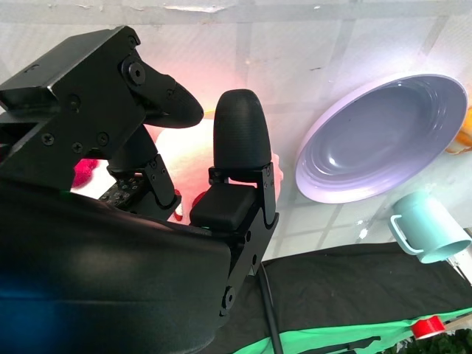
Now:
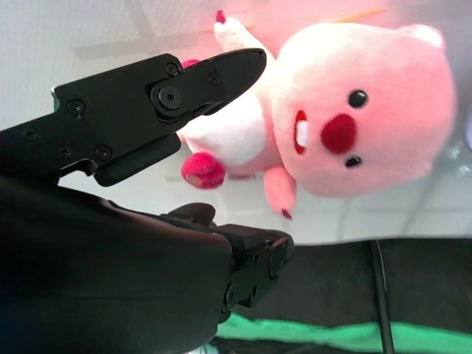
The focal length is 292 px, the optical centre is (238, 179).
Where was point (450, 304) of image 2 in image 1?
[320, 305]
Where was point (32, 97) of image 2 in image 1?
out of view
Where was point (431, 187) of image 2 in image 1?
[288, 219]
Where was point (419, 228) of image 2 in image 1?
[287, 250]
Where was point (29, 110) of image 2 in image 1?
out of view
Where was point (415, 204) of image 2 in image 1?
[280, 233]
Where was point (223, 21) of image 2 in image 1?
hidden
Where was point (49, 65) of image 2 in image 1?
out of view
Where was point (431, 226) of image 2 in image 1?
[295, 247]
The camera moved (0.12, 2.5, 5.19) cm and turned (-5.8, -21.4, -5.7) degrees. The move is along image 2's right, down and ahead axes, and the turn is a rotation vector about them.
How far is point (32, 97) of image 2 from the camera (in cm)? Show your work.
Same point in image 1: out of view, so can't triangulate
Depth ≈ 27.2 cm
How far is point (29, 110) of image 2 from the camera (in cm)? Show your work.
Same point in image 1: out of view, so can't triangulate
Depth ≈ 28.6 cm
